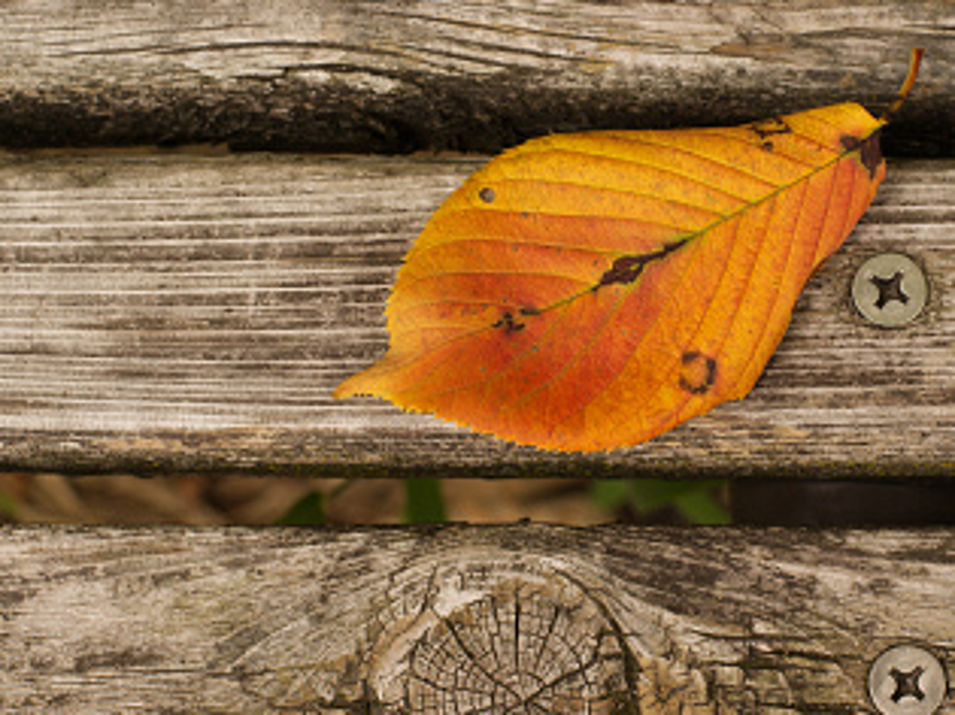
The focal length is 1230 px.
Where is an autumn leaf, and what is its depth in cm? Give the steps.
Location: (619, 277)
Endpoints: (335, 392), (911, 83)
Size in the image = sqrt((911 - 335)^2 + (392 - 83)^2) = 654 px
Actual size ≈ 7.8 cm
Depth = focal length * actual size / size in the image = 1230 * 7.8 / 654 = 14.7 cm
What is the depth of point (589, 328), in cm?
14.6
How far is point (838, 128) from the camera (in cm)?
15.4
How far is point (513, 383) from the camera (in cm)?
14.4
